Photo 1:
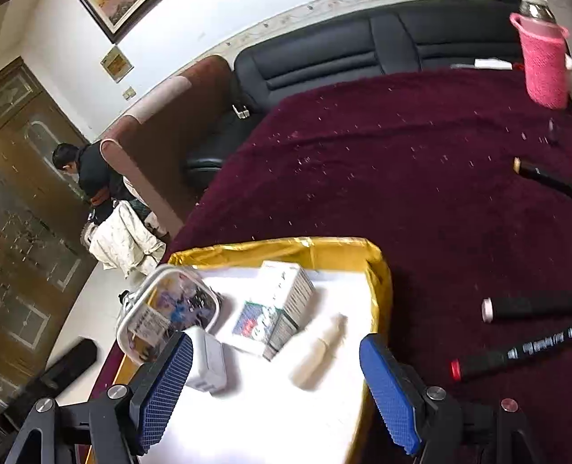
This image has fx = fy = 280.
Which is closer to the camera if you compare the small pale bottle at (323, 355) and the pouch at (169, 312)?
small pale bottle
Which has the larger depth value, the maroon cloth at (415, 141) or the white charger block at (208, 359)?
maroon cloth
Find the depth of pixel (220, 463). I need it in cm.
15.0
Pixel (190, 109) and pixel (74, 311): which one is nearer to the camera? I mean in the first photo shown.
pixel (190, 109)
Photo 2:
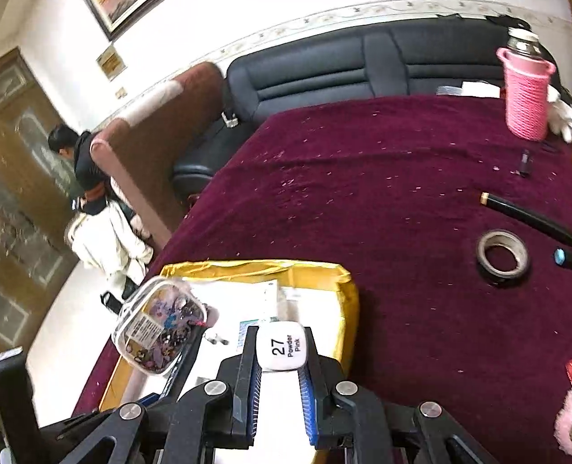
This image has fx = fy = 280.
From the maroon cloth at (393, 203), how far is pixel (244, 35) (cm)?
165.5
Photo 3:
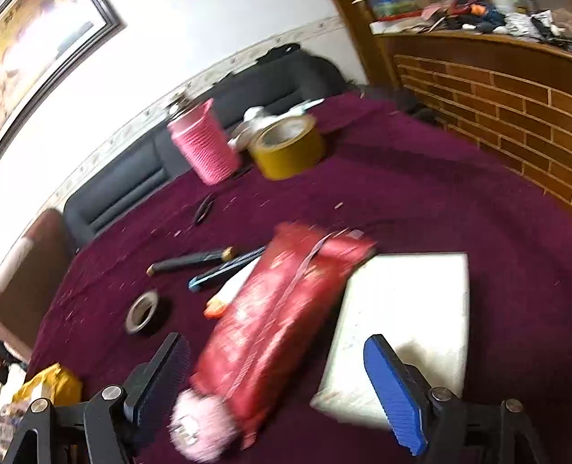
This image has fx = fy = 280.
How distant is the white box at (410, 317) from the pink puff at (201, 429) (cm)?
15.3
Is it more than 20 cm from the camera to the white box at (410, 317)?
No
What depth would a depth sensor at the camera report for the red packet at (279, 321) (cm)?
17.6
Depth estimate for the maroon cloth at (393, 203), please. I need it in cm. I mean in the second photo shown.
31.5
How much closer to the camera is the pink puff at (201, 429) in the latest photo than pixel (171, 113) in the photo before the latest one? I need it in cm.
114.3
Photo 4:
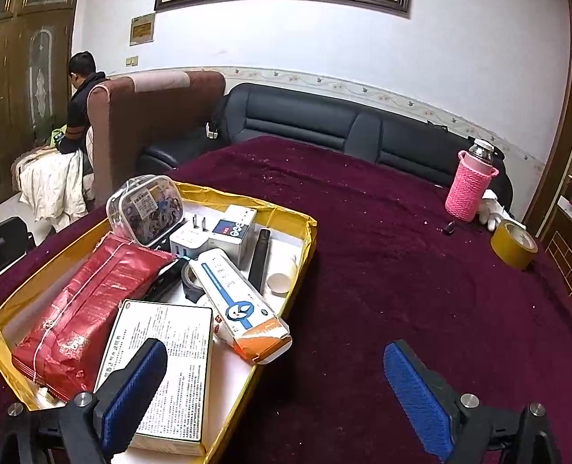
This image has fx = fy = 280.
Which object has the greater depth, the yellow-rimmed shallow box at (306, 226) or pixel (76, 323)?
yellow-rimmed shallow box at (306, 226)
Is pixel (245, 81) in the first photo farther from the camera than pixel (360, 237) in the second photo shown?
Yes
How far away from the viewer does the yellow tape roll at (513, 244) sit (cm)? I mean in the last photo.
40.6
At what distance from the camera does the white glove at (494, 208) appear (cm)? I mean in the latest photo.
52.0
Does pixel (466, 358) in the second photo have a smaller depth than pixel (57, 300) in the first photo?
Yes
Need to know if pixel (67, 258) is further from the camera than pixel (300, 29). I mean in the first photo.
Yes
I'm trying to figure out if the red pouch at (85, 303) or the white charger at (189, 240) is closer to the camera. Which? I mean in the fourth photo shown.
red pouch
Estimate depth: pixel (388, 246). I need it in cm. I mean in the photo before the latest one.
23.4
